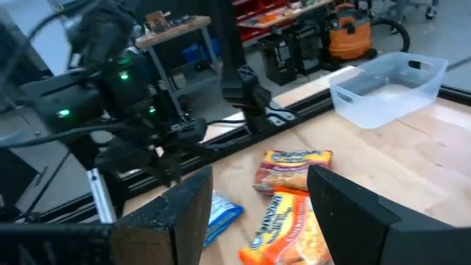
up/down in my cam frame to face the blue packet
Down.
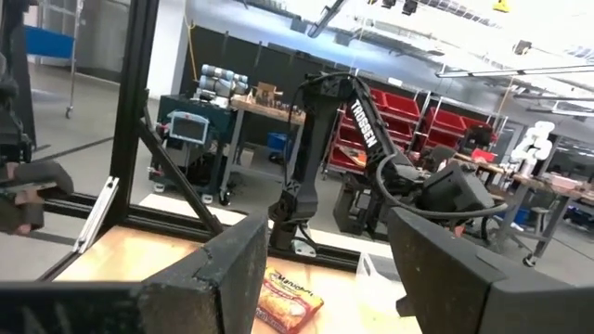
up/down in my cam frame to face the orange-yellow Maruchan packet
Down.
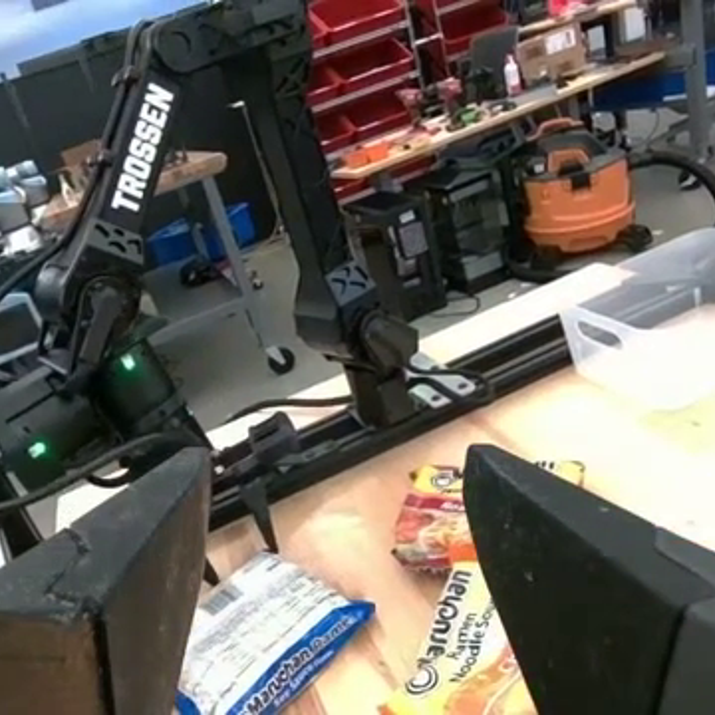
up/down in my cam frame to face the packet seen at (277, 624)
Down.
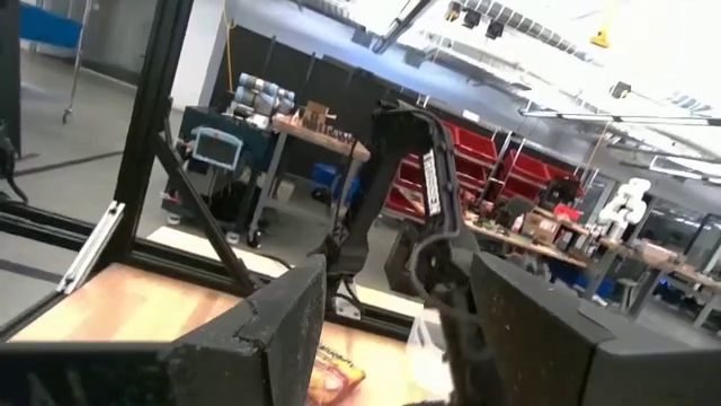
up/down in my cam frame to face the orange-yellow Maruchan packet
Down.
